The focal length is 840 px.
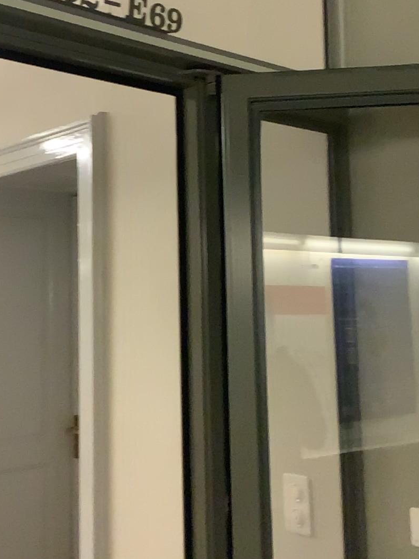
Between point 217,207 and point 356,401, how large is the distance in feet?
2.23

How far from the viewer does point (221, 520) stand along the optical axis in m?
1.62

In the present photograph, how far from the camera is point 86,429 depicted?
3.50m

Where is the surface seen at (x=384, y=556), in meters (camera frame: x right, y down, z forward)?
(0.39, 0.63, 1.97)

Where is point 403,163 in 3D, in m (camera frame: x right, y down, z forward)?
(0.46, -0.27, 1.99)

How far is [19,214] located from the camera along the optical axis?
182 inches

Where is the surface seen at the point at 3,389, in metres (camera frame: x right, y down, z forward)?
(-1.11, 0.59, 4.55)

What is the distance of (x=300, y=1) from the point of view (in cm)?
214

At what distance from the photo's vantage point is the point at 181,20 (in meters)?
3.16

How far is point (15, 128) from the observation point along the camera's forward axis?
4.13 m

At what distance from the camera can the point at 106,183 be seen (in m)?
3.56

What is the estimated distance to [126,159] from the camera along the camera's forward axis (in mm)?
3475

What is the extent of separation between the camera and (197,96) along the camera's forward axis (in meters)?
1.71

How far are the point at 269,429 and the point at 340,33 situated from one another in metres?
0.99

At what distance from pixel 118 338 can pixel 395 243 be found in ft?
5.64
